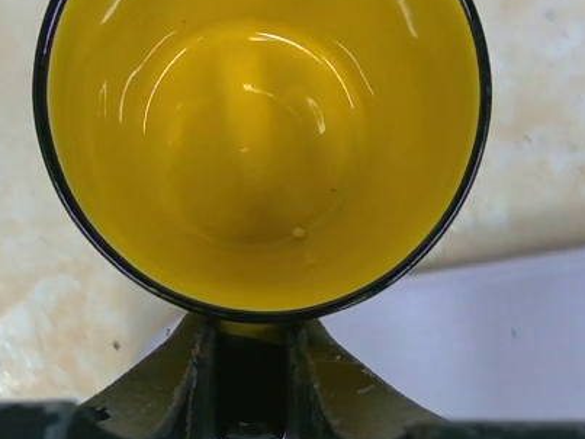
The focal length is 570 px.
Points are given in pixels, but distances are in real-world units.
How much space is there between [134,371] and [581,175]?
23.0 cm

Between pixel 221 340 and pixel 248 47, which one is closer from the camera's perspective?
pixel 221 340

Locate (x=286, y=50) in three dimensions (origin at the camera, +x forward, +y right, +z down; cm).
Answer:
(14.5, -0.2, -4.3)

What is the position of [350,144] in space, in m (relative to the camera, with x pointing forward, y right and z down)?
(0.147, 0.015, -0.019)

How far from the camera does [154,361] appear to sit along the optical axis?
0.313 feet

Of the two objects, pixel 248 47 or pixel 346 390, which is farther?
pixel 248 47

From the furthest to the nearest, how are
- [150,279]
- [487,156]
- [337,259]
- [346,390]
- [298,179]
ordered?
[487,156] → [298,179] → [337,259] → [150,279] → [346,390]

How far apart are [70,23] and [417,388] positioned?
0.652 ft

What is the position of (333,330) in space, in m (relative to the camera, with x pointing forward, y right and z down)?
(0.238, 0.017, 0.046)

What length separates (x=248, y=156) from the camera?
0.149 meters

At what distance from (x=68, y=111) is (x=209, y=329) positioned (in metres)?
0.052

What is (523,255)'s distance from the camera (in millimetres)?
253

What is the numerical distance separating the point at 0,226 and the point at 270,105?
5.51 inches

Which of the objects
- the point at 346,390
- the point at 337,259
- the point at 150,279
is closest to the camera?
the point at 346,390

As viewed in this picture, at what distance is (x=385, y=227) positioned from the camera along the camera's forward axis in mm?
128

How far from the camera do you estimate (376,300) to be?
241mm

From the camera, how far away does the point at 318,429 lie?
0.210 ft

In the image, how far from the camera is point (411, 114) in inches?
5.19

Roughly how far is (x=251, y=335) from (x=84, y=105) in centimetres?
6.0

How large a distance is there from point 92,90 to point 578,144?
21.8 centimetres

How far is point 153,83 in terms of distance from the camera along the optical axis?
13.9 cm

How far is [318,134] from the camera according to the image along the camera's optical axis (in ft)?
0.490

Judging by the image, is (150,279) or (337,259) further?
(337,259)
